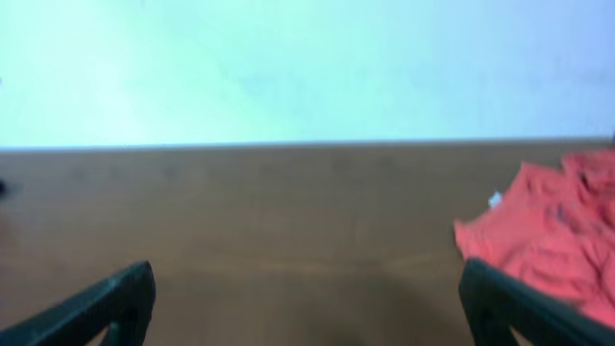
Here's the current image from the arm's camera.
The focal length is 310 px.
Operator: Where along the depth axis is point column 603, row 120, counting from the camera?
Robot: 0.591 m.
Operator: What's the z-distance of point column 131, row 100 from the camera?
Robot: 0.645 m.
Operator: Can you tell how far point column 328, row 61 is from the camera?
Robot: 0.573 m.
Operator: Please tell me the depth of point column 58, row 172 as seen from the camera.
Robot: 0.620 m.
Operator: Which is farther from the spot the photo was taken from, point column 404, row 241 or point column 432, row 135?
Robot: Point column 432, row 135.
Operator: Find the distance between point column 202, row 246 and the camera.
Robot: 0.422 m.
